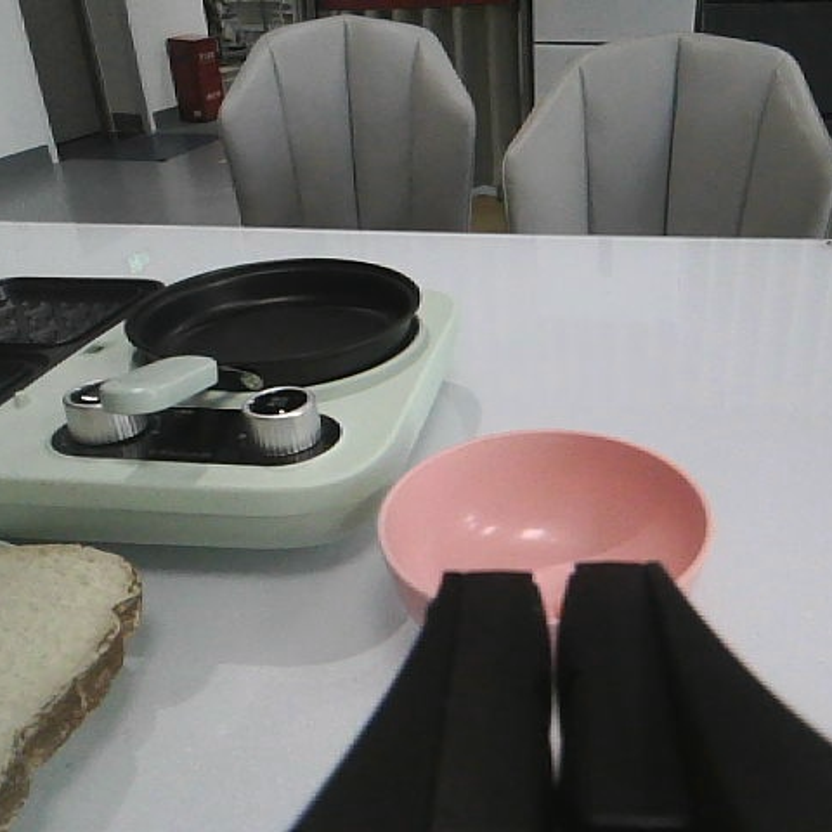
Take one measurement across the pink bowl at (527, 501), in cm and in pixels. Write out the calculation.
Physical size ≈ 13.0 cm
Edges: (378, 526), (709, 526)
Apparent size = 709 - 378 = 331 px
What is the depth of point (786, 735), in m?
0.074
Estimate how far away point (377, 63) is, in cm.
169.4
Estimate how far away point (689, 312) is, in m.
0.689
